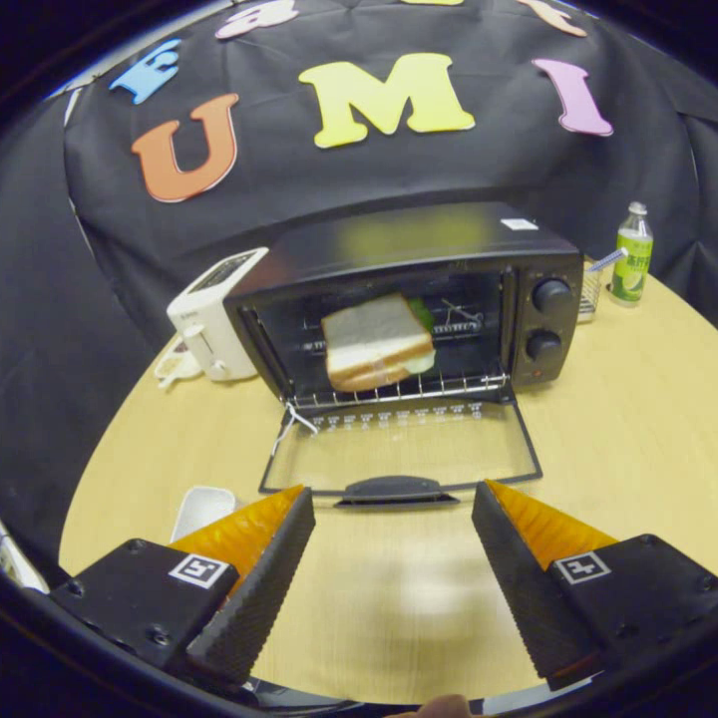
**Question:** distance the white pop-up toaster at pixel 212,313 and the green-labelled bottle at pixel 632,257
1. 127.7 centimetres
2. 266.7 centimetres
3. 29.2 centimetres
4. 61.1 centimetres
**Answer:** 4

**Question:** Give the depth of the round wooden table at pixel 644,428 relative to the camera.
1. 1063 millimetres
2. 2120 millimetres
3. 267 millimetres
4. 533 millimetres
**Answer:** 3

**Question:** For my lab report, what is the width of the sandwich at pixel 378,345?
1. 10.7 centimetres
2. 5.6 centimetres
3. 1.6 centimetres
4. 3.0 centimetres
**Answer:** 1

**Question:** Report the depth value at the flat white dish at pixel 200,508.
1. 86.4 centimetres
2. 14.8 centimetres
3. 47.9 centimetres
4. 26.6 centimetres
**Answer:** 4

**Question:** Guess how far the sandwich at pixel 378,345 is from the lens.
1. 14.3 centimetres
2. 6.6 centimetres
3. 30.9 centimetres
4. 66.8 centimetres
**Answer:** 3

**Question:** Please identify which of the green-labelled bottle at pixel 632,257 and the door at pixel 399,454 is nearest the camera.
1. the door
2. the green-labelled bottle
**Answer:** 1

